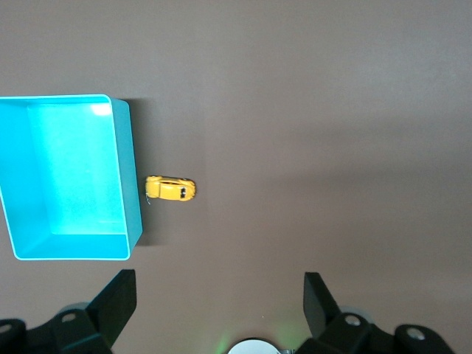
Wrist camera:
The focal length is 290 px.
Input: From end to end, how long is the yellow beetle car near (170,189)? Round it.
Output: Best guess, 11 cm.
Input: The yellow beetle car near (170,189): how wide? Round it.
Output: roughly 5 cm
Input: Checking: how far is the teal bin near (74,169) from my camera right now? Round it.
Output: It's 63 cm away.
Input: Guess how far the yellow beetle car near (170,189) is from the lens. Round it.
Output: 61 cm or so.
